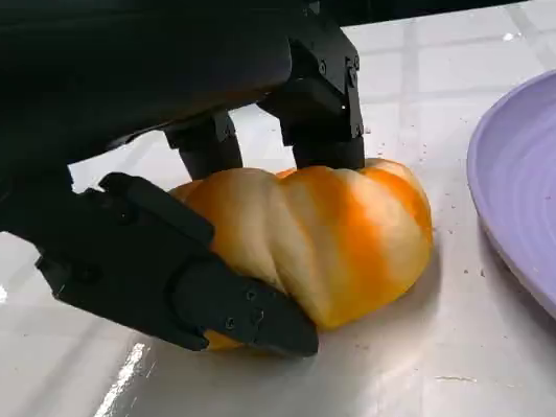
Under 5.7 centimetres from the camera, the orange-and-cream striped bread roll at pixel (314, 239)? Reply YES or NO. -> NO
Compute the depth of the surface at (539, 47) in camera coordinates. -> 28.1 centimetres, roughly.
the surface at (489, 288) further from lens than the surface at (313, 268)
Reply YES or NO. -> YES
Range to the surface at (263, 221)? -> The camera is 11.5 centimetres from the surface at (263, 221).
